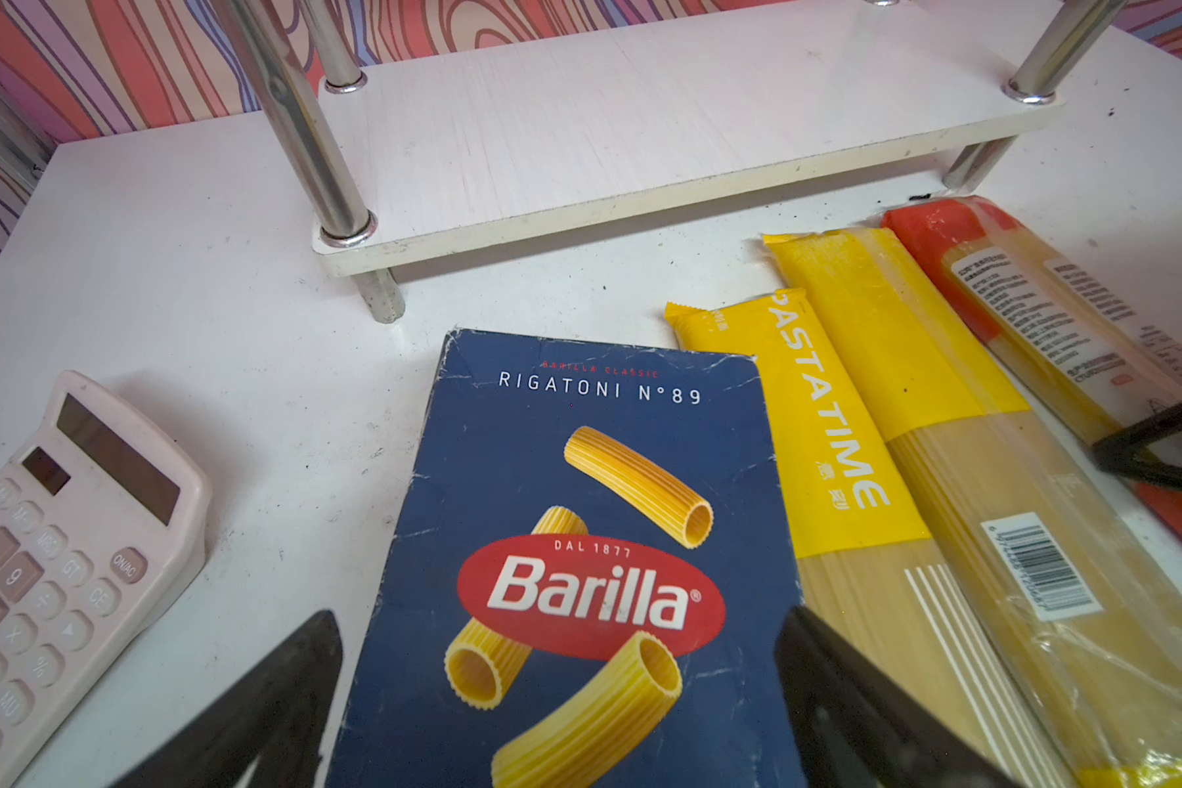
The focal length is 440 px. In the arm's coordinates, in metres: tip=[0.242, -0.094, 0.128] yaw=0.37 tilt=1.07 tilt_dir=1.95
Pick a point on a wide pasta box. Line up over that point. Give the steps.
Wide pasta box: at (588, 595)
Going straight down, the gripper lands at: (553, 664)
Gap right in the image ≈ 0.011 m
Gap up in the image ≈ 0.018 m
Image right, in the arm's axes = (cos(yaw), sin(yaw)) = (cos(0.37), sin(0.37)) = (0.932, 0.362)
Image up, in the arm's axes = (-sin(yaw), cos(yaw)) = (-0.362, 0.932)
Move = gap right · image right + gap up · image up = 0.011 · (0.932, 0.362) + 0.018 · (-0.362, 0.932) = (0.004, 0.021) m
Target = tip + move = (0.242, -0.094) + (0.004, 0.021) = (0.246, -0.073) m
Distance to move = √(0.004² + 0.021²) = 0.021 m
Lined up before the move (within 0.02 m)? 0.021 ≥ 0.02, so no
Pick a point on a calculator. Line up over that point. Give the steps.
Calculator: at (67, 553)
Going straight down, the gripper lands at: (553, 664)
Gap right in the image ≈ -0.220 m
Gap up in the image ≈ 0.046 m
Image right, in the arm's axes = (cos(yaw), sin(yaw)) = (cos(0.37), sin(0.37)) = (0.932, 0.362)
Image up, in the arm's axes = (-sin(yaw), cos(yaw)) = (-0.362, 0.932)
Move = gap right · image right + gap up · image up = -0.220 · (0.932, 0.362) + 0.046 · (-0.362, 0.932) = (-0.222, -0.037) m
Target = tip + move = (0.242, -0.094) + (-0.222, -0.037) = (0.020, -0.131) m
Distance to move = √((-0.222)² + (-0.037)²) = 0.225 m
Lined up before the move (within 0.02 m)? 0.225 ≥ 0.02, so no
